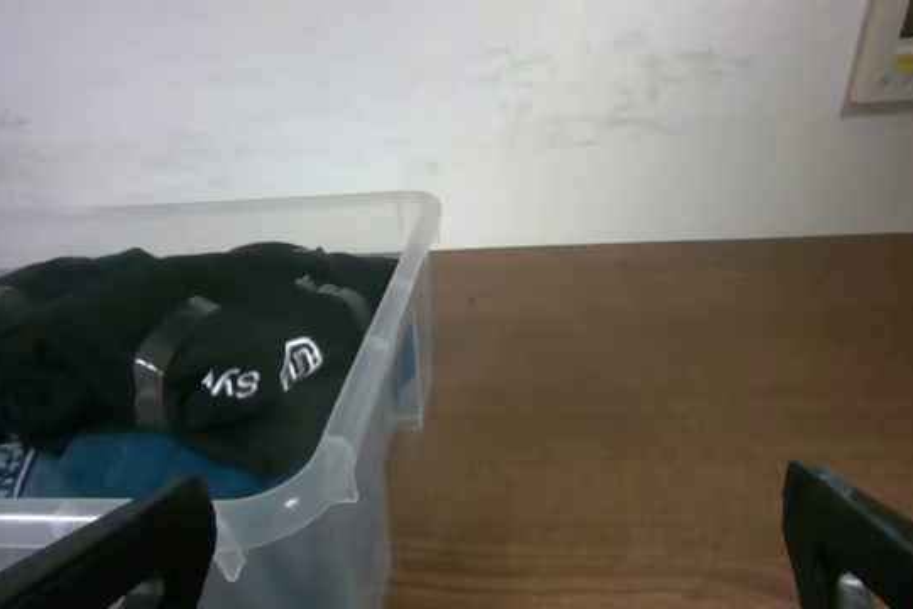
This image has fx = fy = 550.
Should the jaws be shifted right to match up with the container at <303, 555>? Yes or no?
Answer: No
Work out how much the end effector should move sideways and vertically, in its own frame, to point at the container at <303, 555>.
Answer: Move the gripper 2.5 inches left and 3.8 inches down.
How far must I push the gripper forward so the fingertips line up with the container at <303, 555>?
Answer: 2.8 inches ahead.
